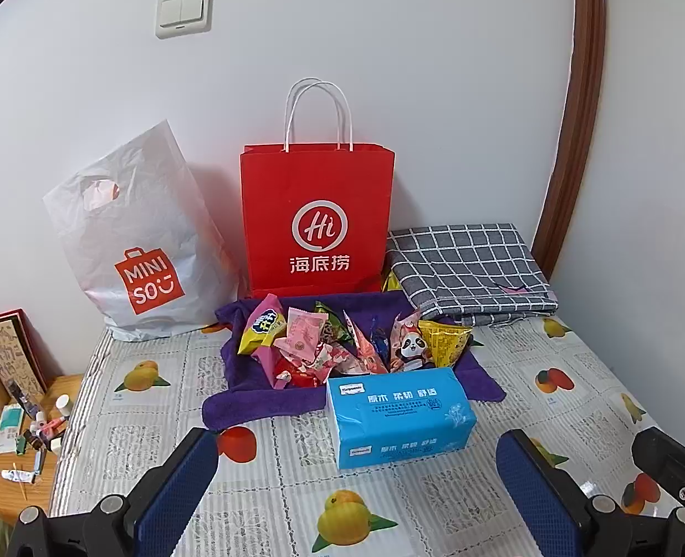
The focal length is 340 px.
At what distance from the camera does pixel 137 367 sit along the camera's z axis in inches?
17.12

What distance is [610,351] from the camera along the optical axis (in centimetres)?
59.1

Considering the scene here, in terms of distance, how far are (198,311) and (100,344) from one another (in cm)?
20.7

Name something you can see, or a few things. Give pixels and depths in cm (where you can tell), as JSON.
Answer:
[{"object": "blue tissue pack", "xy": [399, 416], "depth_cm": 32.3}, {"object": "purple cloth", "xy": [247, 405], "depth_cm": 36.8}, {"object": "snacks", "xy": [347, 341]}, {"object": "fruit-print desk", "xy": [275, 532], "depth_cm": 25.3}, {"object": "red paper bag", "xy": [316, 227], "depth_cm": 52.0}]

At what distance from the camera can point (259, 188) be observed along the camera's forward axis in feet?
1.538

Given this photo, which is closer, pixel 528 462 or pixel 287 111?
pixel 528 462

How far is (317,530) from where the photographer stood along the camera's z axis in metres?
0.258

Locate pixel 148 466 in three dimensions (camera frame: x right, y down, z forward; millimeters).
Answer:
(-229, 204, 300)

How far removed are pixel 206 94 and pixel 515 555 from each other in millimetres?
736

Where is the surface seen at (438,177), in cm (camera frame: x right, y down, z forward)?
(18.8, -20.9, 64.8)

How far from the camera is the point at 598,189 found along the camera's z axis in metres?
0.600

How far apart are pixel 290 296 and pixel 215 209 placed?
0.683 feet

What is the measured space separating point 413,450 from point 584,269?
2.119 feet

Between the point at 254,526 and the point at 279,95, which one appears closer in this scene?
the point at 254,526

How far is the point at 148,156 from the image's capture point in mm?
358

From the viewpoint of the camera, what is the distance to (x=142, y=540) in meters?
0.049

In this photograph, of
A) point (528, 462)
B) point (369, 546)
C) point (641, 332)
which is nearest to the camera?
point (528, 462)

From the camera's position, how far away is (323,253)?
1.786 ft
